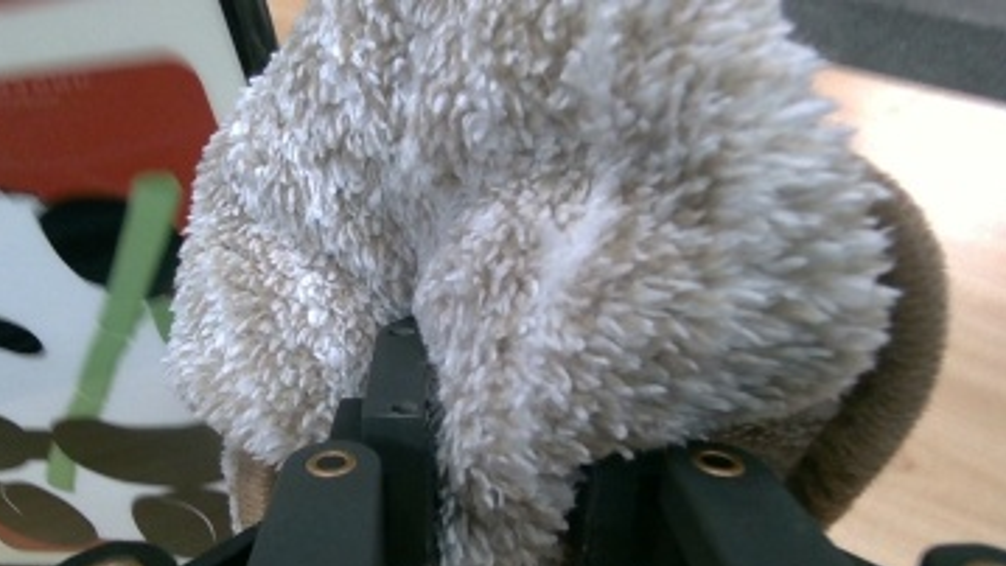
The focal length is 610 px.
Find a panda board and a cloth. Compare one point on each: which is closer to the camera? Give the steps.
Panda board: pixel (15, 281), depth: about 13.7 cm
Cloth: pixel (547, 253), depth: about 7.4 cm
Compare the depths: 7.4 < 13.7
Closer to the camera: cloth
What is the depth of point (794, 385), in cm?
6.9
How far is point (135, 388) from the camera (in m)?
0.164
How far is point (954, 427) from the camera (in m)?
0.207
